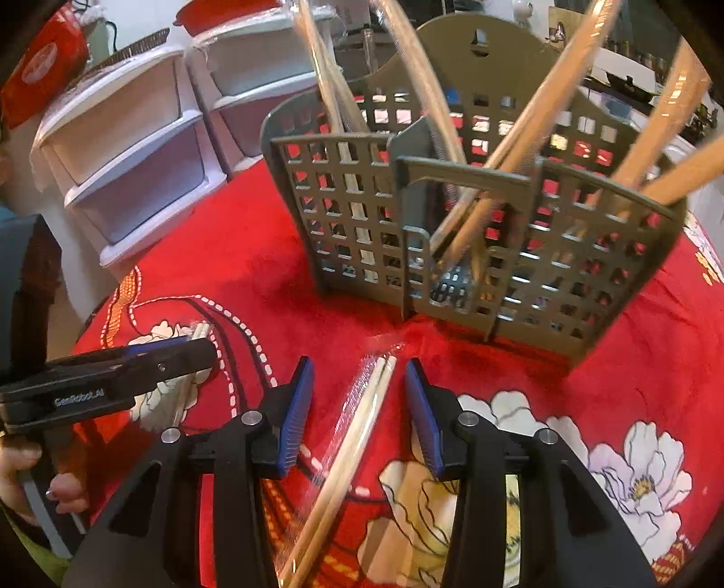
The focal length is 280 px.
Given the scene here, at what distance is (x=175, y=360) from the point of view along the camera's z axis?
0.417ft

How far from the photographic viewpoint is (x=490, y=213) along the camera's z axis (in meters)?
0.100

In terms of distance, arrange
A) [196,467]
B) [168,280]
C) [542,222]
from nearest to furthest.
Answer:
1. [196,467]
2. [542,222]
3. [168,280]

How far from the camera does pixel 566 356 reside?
0.121 meters

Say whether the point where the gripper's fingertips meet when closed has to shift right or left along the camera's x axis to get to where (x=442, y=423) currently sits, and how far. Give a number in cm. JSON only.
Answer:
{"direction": "right", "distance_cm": 2.5}

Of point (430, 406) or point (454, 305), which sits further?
point (454, 305)

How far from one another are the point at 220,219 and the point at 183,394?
0.204 meters

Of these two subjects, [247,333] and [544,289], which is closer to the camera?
[544,289]

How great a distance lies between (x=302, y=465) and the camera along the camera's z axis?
113mm

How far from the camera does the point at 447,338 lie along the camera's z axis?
14.4cm

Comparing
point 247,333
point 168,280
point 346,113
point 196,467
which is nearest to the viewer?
point 196,467

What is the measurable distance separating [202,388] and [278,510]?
9.2cm

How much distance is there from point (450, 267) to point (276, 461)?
111 mm

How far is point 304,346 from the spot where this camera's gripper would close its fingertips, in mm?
46

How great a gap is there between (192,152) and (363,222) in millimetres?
560

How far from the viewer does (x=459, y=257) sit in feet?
0.406

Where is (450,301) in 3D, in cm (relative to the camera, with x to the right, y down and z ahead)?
(4.9, 0.2, 14.3)

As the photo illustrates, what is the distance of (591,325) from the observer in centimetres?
9.9

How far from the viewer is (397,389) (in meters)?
0.131

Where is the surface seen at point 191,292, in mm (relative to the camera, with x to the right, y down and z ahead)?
(-142, -4, 204)

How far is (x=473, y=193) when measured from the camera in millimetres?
103

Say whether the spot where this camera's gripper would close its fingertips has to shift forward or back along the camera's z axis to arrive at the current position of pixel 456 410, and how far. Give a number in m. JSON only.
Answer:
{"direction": "back", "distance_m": 0.046}

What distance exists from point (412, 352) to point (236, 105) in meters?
0.581

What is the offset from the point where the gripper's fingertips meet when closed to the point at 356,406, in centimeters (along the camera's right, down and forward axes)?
(-0.2, 1.7, 0.0)

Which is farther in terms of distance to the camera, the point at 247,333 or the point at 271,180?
the point at 271,180

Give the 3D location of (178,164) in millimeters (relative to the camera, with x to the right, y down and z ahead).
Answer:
(-380, -277, 442)

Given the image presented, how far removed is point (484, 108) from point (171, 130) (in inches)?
21.26
